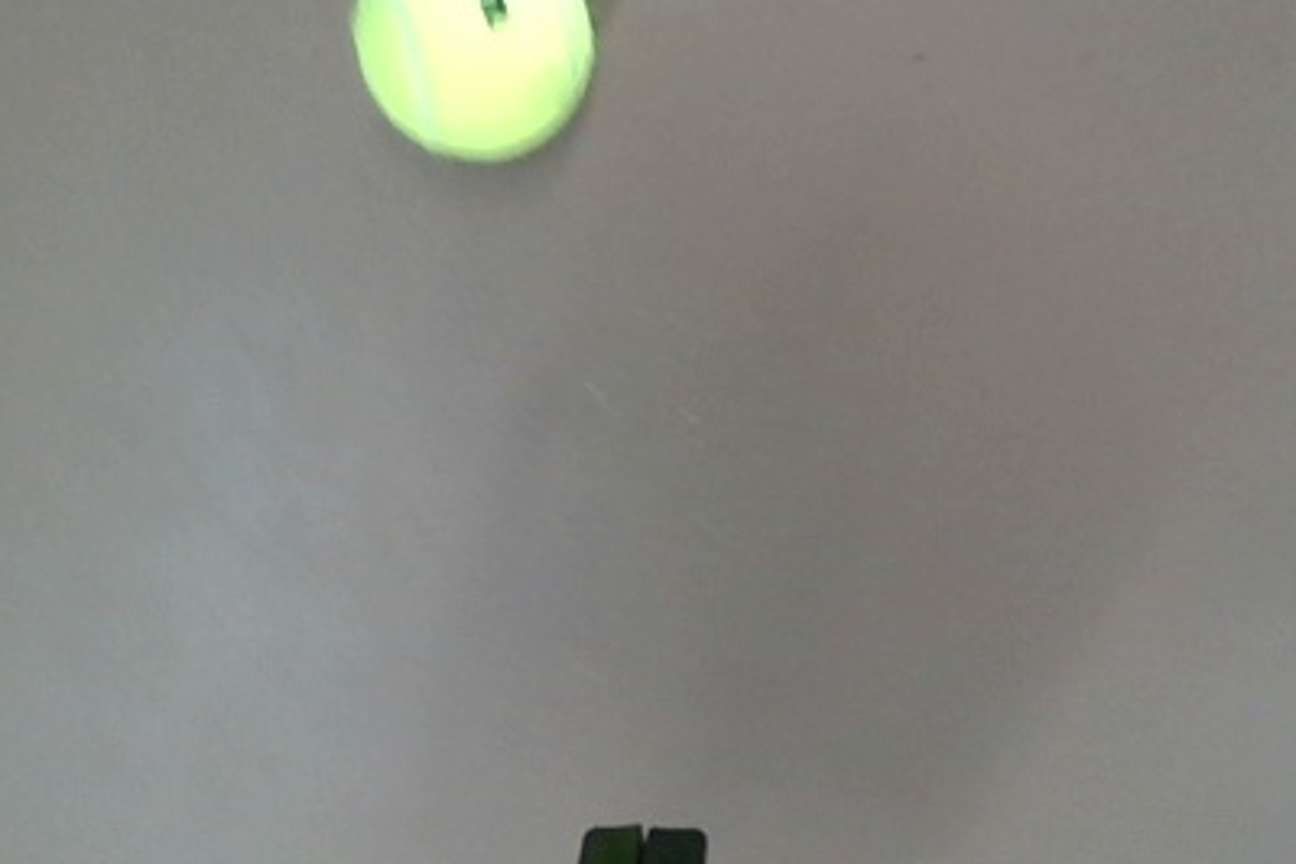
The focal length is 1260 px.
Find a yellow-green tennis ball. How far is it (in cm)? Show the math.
Position in the image: (472, 24)
Edges: (355, 37), (592, 37)
Size in the image = 592 - 355 = 237 px
True size ~ 6.7 cm
Distance = focal length * true size / size in the image = 1260 * 6.7 / 237 = 35.6 cm
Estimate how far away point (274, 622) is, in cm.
49.7
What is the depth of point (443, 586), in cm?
49.7
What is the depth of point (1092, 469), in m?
0.500
